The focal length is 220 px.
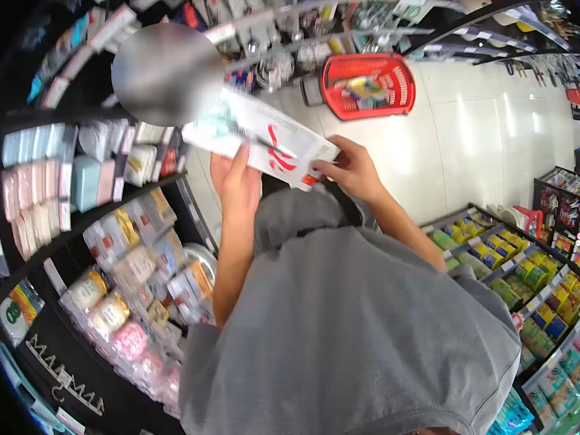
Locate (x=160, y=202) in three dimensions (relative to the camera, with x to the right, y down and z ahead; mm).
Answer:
(-706, -81, 1063)

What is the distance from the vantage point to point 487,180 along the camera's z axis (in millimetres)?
1459

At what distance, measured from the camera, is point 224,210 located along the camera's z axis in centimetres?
32.6

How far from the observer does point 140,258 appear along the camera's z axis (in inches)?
31.02

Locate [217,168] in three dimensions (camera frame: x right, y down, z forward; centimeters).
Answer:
(-10.7, -7.1, 30.9)

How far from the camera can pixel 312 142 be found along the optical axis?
314 millimetres

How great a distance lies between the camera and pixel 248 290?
27.3 cm

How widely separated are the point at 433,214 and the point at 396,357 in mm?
1618

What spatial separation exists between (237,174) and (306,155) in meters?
0.109

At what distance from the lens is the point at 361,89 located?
3.379 feet

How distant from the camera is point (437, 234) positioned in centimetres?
126.6

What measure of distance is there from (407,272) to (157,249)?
1.066 meters

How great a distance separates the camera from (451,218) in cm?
133.0

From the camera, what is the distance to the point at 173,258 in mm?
1046

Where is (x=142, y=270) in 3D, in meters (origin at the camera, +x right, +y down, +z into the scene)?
(-0.640, 0.224, 0.786)
